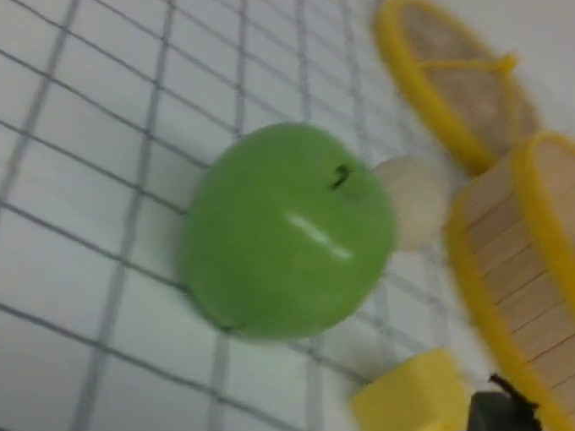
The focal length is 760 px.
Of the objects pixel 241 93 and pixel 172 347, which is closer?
pixel 172 347

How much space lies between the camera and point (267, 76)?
1.489ft

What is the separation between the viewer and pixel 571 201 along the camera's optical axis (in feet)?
1.818

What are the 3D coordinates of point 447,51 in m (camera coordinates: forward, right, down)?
(0.655, 0.136, -0.138)

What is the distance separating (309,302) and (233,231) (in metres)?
0.038

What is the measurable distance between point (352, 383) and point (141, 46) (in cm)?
18.9

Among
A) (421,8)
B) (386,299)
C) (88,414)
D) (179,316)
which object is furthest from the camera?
(421,8)

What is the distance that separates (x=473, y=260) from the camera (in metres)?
0.441

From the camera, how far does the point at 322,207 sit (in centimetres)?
26.4

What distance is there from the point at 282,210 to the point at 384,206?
0.054m

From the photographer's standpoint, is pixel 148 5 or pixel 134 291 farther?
pixel 148 5

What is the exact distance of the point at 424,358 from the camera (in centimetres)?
31.4

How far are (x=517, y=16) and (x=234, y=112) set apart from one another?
1.485ft

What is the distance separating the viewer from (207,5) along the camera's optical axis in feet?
1.482

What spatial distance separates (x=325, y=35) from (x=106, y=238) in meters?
0.321

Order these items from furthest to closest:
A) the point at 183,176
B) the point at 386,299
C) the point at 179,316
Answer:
the point at 386,299, the point at 183,176, the point at 179,316

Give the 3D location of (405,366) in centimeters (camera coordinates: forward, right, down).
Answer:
(30.8, 4.8, 6.2)

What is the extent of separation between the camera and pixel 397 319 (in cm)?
39.7

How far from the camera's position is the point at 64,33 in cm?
33.7

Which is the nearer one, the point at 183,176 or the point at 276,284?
the point at 276,284

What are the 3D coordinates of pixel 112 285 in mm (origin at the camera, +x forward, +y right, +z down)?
(267, -62, 25)

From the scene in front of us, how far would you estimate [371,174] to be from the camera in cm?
29.8

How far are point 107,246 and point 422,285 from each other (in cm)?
21.6
